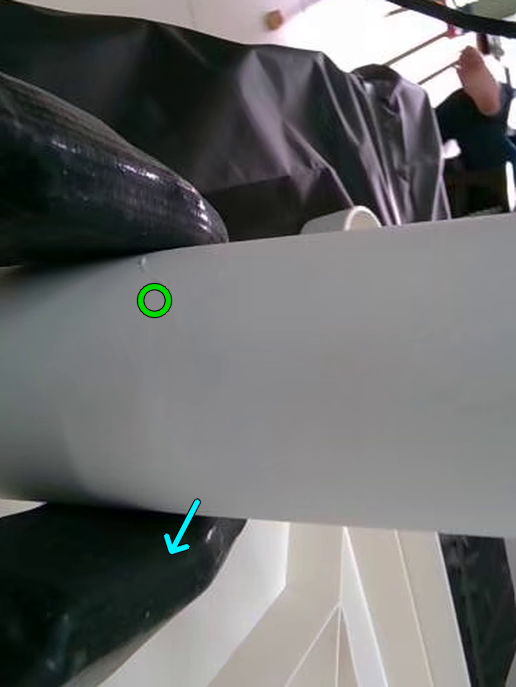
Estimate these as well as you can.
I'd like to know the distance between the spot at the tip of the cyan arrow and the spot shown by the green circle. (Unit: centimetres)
2.9 centimetres
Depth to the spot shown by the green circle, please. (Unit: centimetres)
6.6 centimetres
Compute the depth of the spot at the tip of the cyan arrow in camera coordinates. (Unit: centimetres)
6.8 centimetres
